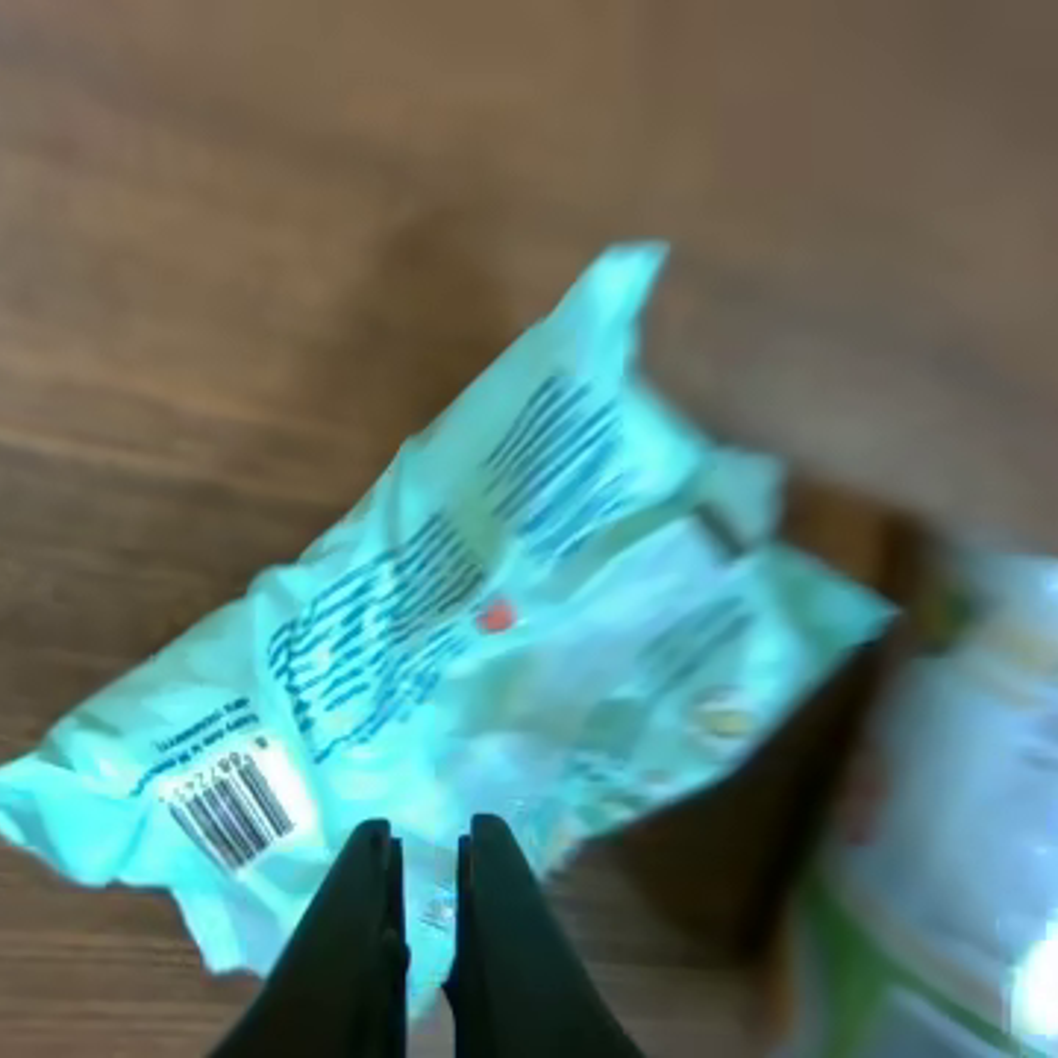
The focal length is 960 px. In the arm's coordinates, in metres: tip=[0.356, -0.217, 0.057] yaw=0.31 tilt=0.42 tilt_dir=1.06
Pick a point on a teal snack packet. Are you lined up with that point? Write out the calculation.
Teal snack packet: pixel (465, 621)
Spot straight below the gripper: (334, 710)
Error right in the image ≈ 0.018 m
Error up in the image ≈ 0.013 m
Image right, in the arm's axes = (cos(yaw), sin(yaw)) = (cos(0.31), sin(0.31)) = (0.952, 0.305)
Image up, in the arm's axes = (-sin(yaw), cos(yaw)) = (-0.305, 0.952)
Move = error right × image right + error up × image up = 0.018 × (0.952, 0.305) + 0.013 × (-0.305, 0.952) = (0.013, 0.018) m
Target = tip + move = (0.356, -0.217) + (0.013, 0.018) = (0.369, -0.199) m
Distance to move = √(0.013² + 0.018²) = 0.022 m
Lined up (within 0.02 m)? 0.022 ≥ 0.02, so no
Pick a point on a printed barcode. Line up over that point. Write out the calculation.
Printed barcode: pixel (236, 809)
Spot straight below the gripper: (334, 710)
Error right in the image ≈ -0.014 m
Error up in the image ≈ -0.015 m
Image right, in the arm's axes = (cos(yaw), sin(yaw)) = (cos(0.31), sin(0.31)) = (0.952, 0.305)
Image up, in the arm's axes = (-sin(yaw), cos(yaw)) = (-0.305, 0.952)
Move = error right × image right + error up × image up = -0.014 × (0.952, 0.305) + (-0.015) × (-0.305, 0.952) = (-0.009, -0.019) m
Target = tip + move = (0.356, -0.217) + (-0.009, -0.019) = (0.347, -0.236) m
Distance to move = √((-0.009)² + (-0.019)²) = 0.021 m
Lined up to begin with (within 0.02 m)? 0.021 ≥ 0.02, so no
